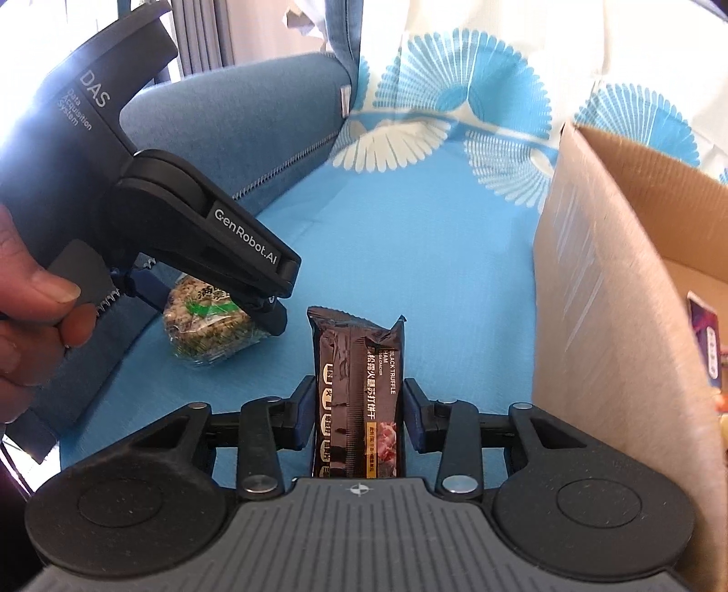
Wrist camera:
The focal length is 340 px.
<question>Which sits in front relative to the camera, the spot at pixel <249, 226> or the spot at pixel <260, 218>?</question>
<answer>It's the spot at pixel <249, 226>.</answer>
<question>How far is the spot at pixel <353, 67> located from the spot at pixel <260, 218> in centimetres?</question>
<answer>I get 33.1 centimeters.</answer>
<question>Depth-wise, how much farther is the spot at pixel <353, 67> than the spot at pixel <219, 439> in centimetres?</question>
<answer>About 38.1 centimeters further away.</answer>
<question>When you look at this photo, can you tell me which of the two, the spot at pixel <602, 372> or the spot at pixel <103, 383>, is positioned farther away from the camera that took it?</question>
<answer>Farther: the spot at pixel <103, 383></answer>
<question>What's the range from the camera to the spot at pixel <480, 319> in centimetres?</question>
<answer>I'd estimate 23.8 centimeters.</answer>
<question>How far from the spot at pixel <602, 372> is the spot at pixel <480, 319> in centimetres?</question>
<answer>That's roughly 14.3 centimeters.</answer>
